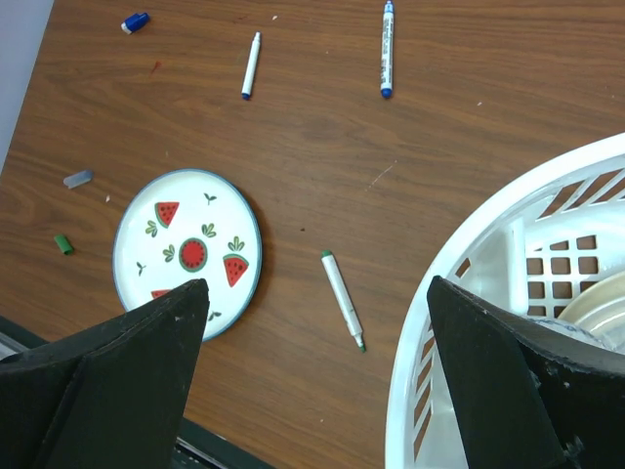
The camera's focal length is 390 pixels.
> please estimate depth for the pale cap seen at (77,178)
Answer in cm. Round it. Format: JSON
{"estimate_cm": 53}
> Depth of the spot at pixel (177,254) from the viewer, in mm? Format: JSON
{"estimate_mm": 468}
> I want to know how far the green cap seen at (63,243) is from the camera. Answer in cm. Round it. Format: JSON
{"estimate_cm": 53}
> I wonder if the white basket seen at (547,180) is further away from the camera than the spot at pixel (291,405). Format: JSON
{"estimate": false}
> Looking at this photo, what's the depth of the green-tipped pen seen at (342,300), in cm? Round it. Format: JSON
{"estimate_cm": 40}
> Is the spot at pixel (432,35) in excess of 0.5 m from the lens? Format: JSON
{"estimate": false}
